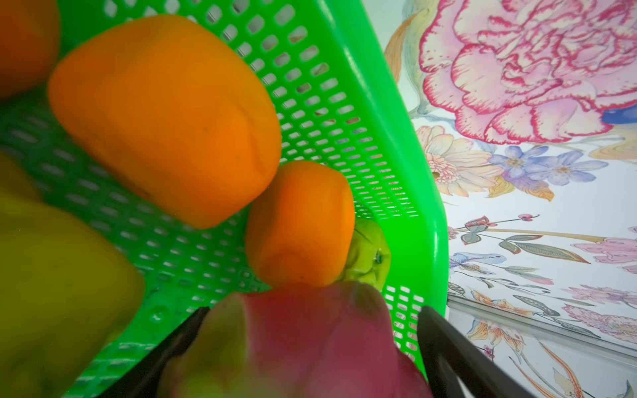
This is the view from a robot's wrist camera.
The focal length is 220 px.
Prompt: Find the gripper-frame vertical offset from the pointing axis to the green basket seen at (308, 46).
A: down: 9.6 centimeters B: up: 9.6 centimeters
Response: B

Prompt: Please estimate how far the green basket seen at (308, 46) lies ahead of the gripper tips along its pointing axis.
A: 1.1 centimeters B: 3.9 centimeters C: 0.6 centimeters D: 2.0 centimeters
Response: B

